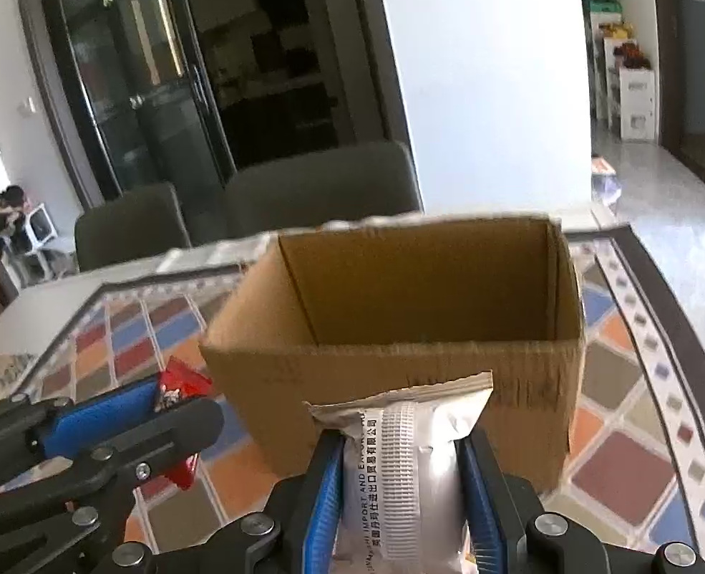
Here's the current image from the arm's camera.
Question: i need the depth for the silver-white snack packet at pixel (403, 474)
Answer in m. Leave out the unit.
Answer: 0.10

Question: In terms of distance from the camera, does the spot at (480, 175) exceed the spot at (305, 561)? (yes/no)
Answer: Yes

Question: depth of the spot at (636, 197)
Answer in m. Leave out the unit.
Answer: 2.10

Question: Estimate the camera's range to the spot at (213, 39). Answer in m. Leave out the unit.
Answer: 3.23

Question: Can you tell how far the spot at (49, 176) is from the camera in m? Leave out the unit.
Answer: 1.74

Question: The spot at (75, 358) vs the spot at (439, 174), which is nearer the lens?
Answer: spot at (75, 358)

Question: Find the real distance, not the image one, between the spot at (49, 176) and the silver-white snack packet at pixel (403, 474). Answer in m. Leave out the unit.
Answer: 2.31

